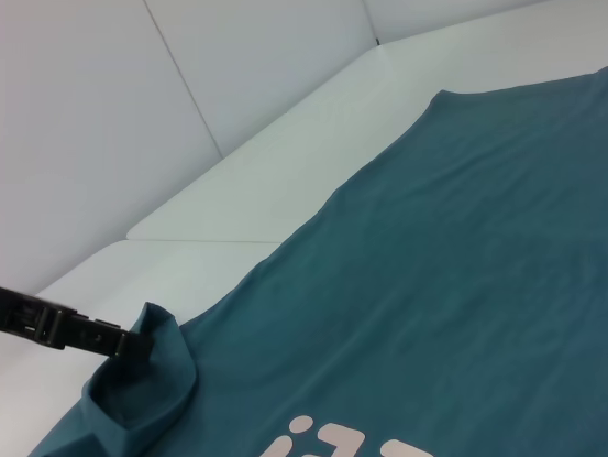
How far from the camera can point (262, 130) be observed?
1037 mm

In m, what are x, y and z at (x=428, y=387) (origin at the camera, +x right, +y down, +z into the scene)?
(0.066, 0.084, 0.355)

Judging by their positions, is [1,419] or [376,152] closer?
[1,419]

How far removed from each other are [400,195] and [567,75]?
0.233 metres

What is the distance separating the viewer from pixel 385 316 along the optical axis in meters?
0.431

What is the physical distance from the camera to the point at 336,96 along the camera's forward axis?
990 millimetres

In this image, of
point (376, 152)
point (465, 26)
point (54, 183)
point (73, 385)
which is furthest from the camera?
point (465, 26)

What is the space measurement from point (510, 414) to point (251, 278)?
28.8cm

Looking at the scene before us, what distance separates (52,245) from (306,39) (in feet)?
1.702

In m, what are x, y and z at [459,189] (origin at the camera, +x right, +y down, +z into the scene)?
(0.126, -0.031, 0.546)

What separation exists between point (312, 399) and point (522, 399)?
12.0 cm

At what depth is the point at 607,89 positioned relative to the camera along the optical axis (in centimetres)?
59.2

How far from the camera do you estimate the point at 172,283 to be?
0.644 m

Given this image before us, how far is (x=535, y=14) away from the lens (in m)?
0.909

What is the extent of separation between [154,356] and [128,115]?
47.1cm

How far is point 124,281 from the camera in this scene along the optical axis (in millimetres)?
705

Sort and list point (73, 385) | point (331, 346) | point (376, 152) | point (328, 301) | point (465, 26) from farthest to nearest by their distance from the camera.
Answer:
point (465, 26) > point (376, 152) > point (73, 385) > point (328, 301) > point (331, 346)

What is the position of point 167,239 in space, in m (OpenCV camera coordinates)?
(-0.157, 0.013, 0.766)

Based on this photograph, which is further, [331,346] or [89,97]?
[89,97]

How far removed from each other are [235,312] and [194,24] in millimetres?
558

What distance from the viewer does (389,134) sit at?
0.746m

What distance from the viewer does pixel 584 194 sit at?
0.461m

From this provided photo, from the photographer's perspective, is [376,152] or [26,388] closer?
[26,388]
